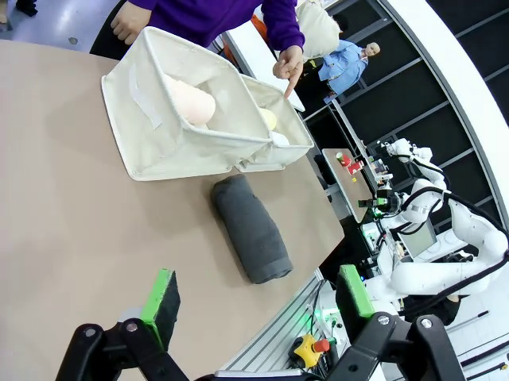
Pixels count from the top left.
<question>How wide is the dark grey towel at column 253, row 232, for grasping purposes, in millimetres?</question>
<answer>About 83 millimetres.</answer>
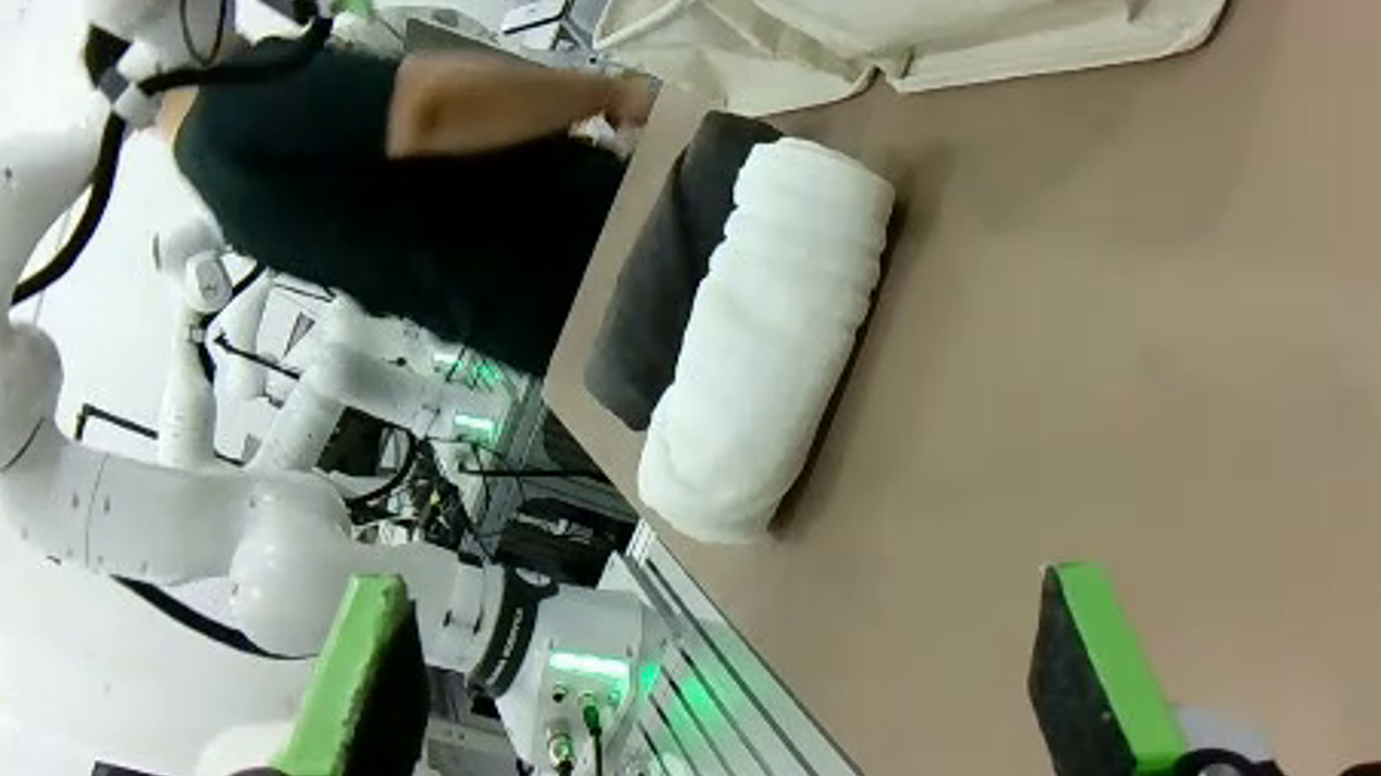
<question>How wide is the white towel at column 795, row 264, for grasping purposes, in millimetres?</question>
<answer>About 82 millimetres.</answer>
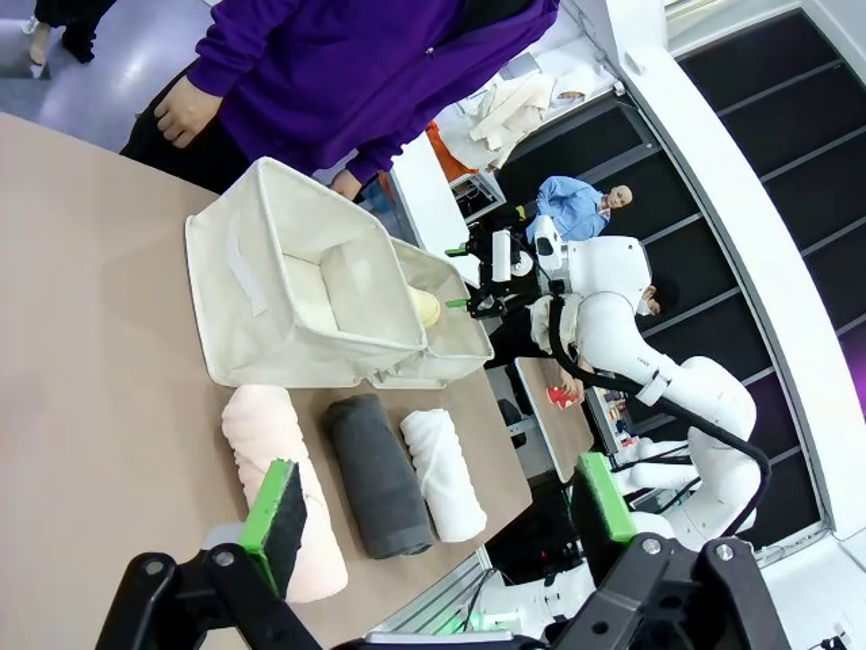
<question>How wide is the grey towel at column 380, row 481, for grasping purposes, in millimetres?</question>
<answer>About 84 millimetres.</answer>
